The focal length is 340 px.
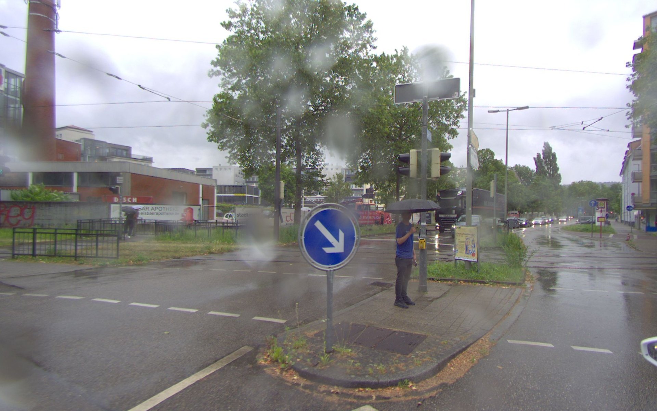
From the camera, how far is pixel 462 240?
875 cm

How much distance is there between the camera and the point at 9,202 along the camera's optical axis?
2093 centimetres

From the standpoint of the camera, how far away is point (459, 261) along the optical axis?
910cm

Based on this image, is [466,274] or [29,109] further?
[29,109]

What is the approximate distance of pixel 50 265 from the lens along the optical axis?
937 cm

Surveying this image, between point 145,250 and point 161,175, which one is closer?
point 145,250

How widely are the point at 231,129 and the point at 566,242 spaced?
3034 centimetres

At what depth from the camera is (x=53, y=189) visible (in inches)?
944

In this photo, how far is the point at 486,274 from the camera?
8.23 m

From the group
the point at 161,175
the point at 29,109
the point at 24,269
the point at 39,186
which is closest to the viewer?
the point at 24,269

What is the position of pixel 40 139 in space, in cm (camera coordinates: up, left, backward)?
(889, 3926, -4548)

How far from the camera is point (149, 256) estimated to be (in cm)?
1105

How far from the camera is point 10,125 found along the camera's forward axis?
4153cm

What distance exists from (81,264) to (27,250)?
368cm

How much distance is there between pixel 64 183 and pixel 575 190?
4309 cm

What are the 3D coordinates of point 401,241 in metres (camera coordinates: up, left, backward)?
(-0.56, -1.21, -5.80)

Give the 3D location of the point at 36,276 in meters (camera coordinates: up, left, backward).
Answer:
(-1.50, 6.74, -7.70)

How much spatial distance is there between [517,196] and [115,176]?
72434 millimetres

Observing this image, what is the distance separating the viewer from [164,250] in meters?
12.5

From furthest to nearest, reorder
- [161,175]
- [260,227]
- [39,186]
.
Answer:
[161,175]
[39,186]
[260,227]

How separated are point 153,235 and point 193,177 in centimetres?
2020

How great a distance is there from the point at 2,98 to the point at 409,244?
54.9m

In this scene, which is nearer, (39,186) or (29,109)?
(39,186)
